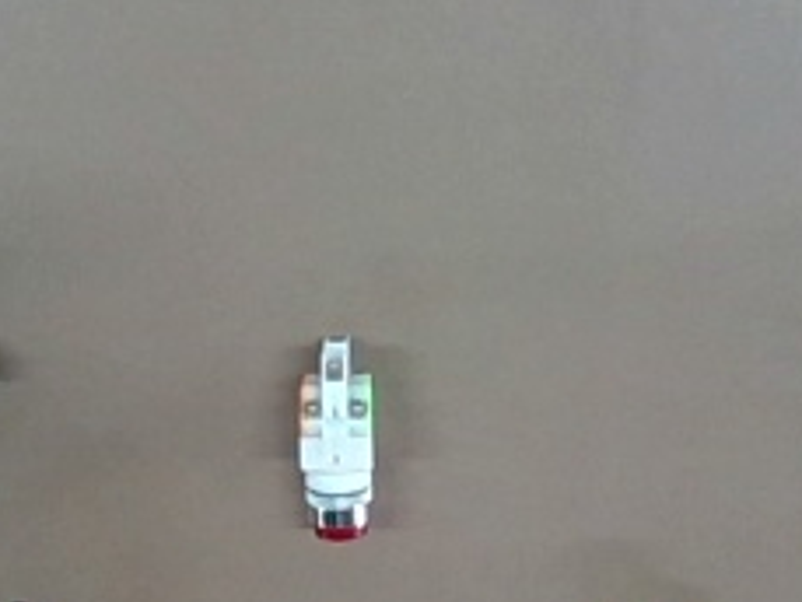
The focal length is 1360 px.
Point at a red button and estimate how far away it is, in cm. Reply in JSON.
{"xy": [341, 446], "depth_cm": 56.0}
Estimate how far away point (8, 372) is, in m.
0.586
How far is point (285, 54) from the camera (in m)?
0.569
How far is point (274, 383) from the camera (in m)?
0.590
